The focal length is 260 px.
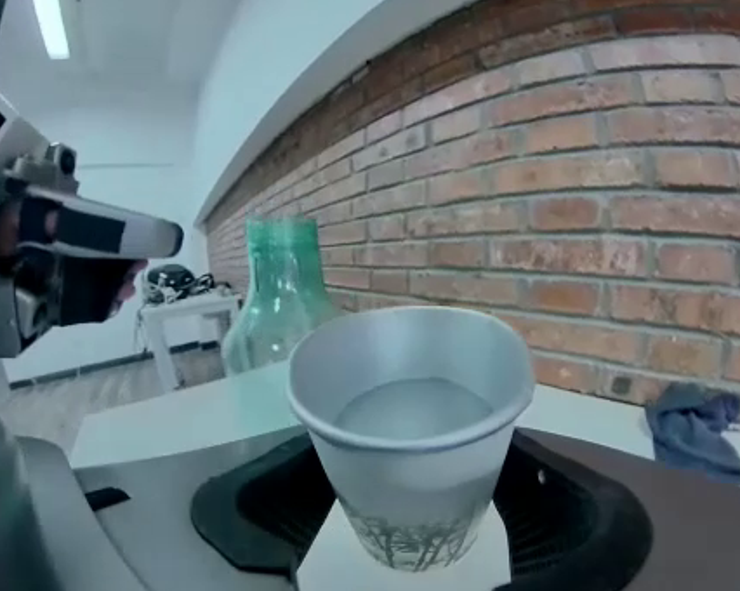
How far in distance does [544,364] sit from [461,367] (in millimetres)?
337

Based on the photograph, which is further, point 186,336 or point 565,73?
point 186,336

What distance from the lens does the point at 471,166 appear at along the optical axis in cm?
38.4

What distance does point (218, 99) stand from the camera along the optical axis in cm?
136.6

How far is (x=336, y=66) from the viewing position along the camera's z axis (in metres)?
0.500

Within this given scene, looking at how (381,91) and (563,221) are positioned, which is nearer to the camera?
(563,221)

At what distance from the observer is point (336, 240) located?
0.708 m

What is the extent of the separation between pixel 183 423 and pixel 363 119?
0.689 meters

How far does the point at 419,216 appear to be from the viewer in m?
0.482

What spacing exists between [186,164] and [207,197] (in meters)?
1.551

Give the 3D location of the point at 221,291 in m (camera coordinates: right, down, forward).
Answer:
(-0.951, -0.029, 1.612)

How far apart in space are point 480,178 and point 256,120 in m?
0.788

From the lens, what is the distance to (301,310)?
0.206m

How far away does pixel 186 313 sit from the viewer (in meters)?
1.423

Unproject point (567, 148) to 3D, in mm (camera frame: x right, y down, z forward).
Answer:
(259, -204, 267)

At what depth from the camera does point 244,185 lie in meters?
1.361

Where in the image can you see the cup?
(410, 440)
